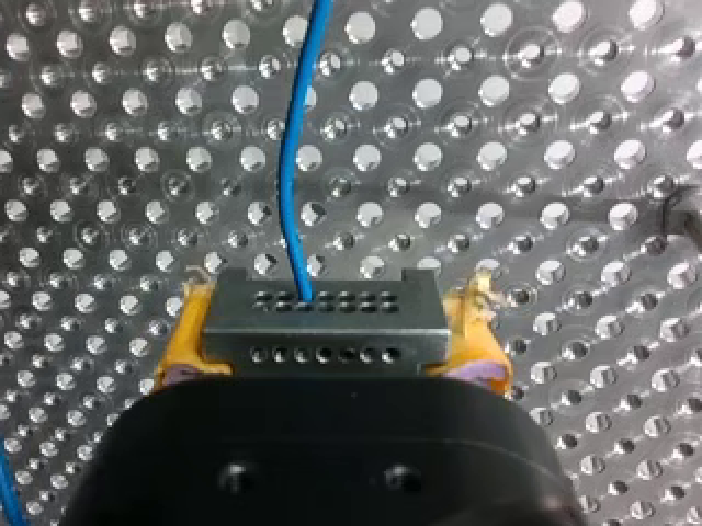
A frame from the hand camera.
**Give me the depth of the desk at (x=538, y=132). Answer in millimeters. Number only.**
207

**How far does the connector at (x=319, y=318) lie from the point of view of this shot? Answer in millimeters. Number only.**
114

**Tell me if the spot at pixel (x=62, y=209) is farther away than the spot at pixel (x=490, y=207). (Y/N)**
Y.

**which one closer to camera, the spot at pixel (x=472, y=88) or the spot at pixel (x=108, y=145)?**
spot at pixel (x=472, y=88)

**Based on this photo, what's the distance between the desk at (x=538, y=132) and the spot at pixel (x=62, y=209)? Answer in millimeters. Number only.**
178

